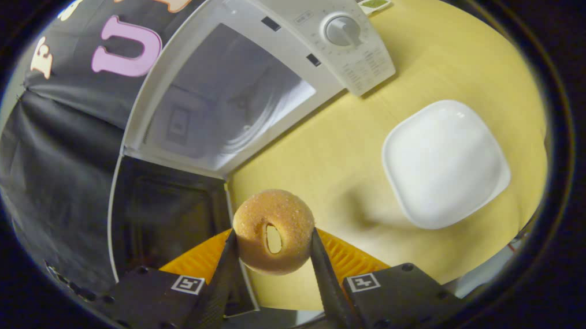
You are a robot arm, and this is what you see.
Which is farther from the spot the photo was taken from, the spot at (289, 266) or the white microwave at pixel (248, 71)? The white microwave at pixel (248, 71).
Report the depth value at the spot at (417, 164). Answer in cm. 20.1 cm.
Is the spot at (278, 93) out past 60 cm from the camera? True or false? False.
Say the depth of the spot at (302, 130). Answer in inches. 13.2 in.
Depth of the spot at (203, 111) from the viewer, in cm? 38.0 cm.
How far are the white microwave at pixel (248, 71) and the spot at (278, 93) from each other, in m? 0.106 m.
